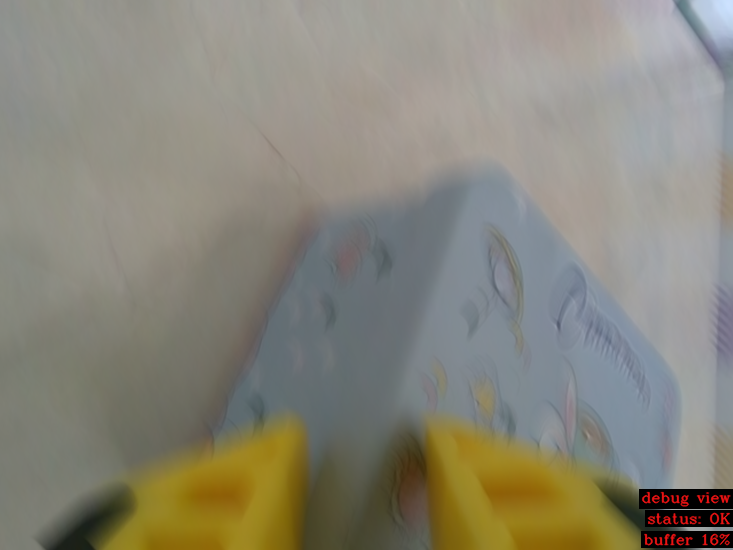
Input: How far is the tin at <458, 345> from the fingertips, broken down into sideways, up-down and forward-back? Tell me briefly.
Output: 2.1 cm right, 1.6 cm up and 1.4 cm forward.
